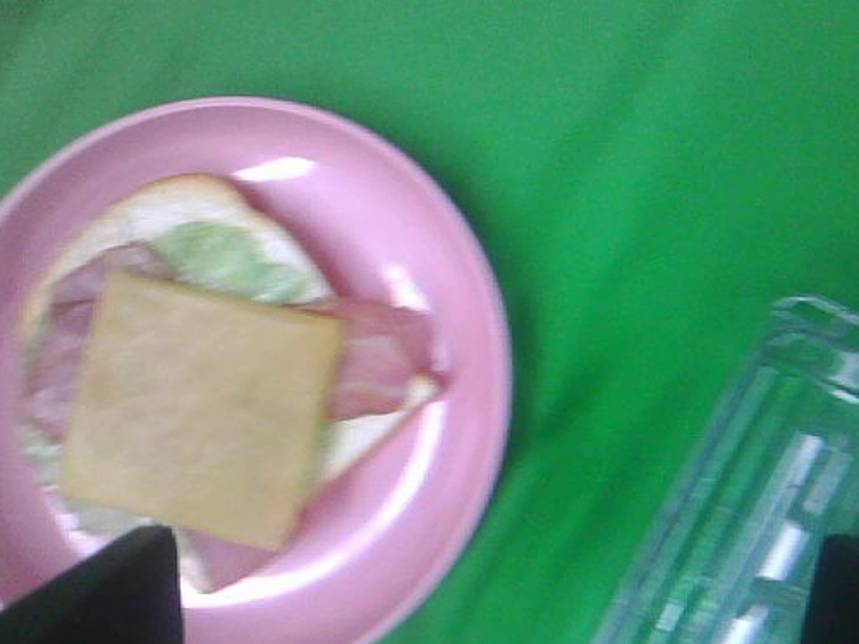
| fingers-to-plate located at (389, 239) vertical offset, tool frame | up 0.3 cm |
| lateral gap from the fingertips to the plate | left 3.7 cm |
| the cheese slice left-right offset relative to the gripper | left 9.8 cm |
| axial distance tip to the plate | 21.9 cm |
